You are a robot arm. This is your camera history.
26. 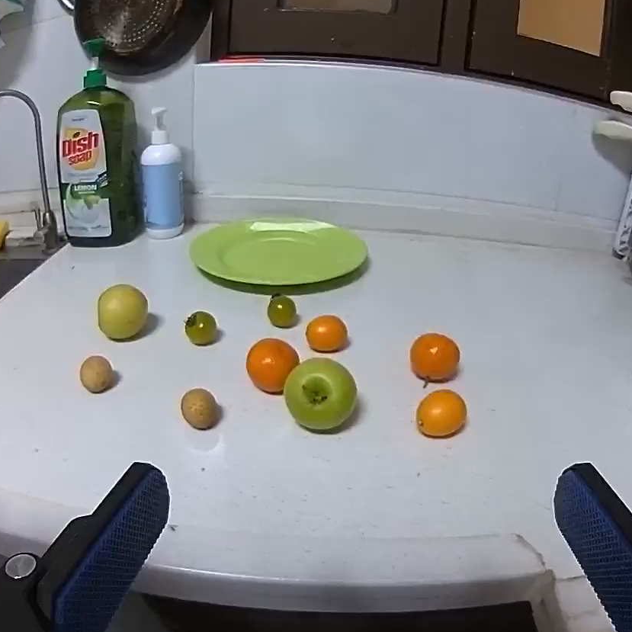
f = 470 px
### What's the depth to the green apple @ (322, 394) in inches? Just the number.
12.0

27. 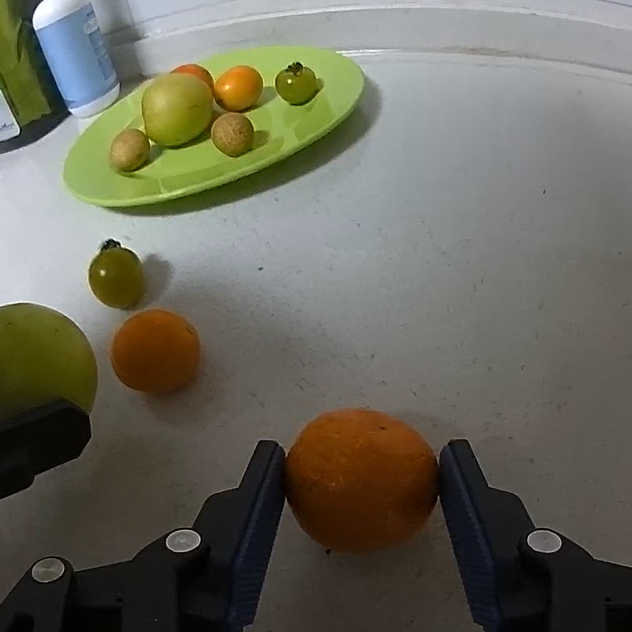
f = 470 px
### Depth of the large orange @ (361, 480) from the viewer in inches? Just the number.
4.1

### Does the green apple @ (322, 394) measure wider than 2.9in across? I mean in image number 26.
No

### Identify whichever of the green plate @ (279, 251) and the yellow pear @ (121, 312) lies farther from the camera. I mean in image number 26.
green plate

